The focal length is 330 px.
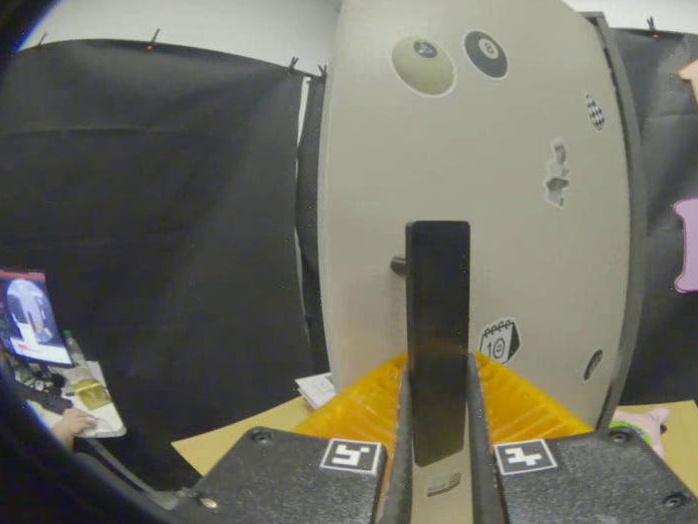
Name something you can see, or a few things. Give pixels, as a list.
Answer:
- yellow ribbed tray (518, 410)
- shoe cabinet door (478, 196)
- lit monitor (24, 315)

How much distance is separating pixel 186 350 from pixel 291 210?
28.49 inches

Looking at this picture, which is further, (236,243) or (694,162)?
(236,243)

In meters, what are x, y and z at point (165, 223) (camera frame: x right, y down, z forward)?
(-0.641, -0.130, 0.982)

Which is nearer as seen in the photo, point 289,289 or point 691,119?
point 691,119

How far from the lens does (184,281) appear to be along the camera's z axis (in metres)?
1.037

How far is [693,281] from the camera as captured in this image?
51.4 cm

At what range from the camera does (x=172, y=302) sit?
1014mm

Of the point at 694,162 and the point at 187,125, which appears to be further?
the point at 187,125

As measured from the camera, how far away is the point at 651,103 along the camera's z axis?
51.3 centimetres

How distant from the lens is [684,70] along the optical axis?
0.381 m

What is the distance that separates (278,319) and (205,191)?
0.596 metres

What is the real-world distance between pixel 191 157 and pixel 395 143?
3.539 feet

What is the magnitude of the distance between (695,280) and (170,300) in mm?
1632

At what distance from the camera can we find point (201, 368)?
1065 mm

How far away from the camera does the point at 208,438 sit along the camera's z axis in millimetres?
697

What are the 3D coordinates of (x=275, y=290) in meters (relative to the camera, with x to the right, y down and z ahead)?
(-0.282, 0.126, 1.218)

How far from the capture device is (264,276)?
1.192 meters
